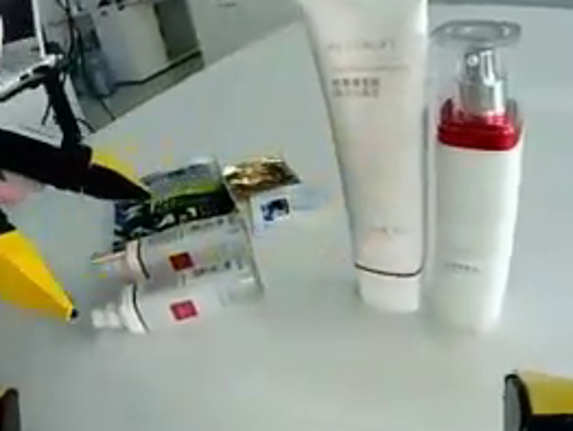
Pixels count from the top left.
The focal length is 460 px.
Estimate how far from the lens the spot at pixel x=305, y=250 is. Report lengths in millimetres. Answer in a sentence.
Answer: From the viewpoint of this photo, the spot at pixel x=305, y=250 is 339 millimetres away.
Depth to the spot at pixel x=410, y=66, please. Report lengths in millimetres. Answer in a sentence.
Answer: The distance from the camera to the spot at pixel x=410, y=66 is 189 millimetres.
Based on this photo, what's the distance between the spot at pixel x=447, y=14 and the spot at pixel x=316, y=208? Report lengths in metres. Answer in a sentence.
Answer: Taking depth into account, the spot at pixel x=447, y=14 and the spot at pixel x=316, y=208 are 0.74 metres apart.
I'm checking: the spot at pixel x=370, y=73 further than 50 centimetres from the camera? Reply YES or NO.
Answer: NO.
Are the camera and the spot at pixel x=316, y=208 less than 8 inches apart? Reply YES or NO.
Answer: NO.
